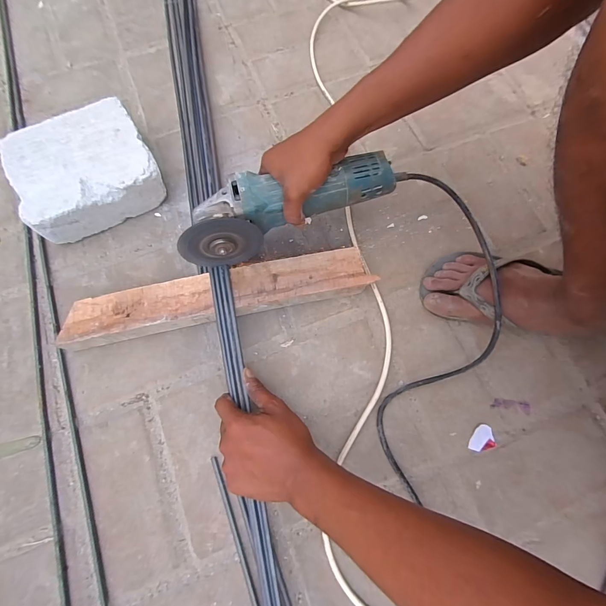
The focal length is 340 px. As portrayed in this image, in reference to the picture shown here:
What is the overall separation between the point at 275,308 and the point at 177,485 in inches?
9.99

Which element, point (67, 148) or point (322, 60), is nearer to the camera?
point (67, 148)

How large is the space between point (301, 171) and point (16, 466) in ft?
1.629

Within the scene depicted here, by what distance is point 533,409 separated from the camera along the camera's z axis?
445mm

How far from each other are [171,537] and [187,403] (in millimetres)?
152

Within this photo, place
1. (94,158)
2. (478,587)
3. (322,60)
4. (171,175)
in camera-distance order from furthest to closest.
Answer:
(322,60)
(171,175)
(94,158)
(478,587)

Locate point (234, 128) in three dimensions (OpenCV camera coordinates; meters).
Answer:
(-0.120, -0.306, 0.592)

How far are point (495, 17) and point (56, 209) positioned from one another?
0.531m

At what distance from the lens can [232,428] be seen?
0.349 m

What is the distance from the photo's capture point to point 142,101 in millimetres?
617

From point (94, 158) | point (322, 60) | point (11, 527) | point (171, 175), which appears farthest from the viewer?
point (322, 60)

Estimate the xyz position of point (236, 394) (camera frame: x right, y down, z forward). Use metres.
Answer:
(-0.079, 0.107, 0.397)

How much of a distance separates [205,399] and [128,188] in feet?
1.030

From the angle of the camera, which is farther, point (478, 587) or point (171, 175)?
point (171, 175)

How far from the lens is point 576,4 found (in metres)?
0.275

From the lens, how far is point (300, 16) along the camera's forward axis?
2.255 feet

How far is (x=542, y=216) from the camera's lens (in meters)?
0.530

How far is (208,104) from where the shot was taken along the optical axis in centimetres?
60.0

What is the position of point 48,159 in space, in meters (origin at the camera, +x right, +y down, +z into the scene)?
(-0.361, -0.203, 0.478)

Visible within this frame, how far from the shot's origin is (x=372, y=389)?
0.447 m

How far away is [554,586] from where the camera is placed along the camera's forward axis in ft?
0.660

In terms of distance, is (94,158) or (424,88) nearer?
(424,88)

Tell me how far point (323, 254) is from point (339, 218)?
96 mm
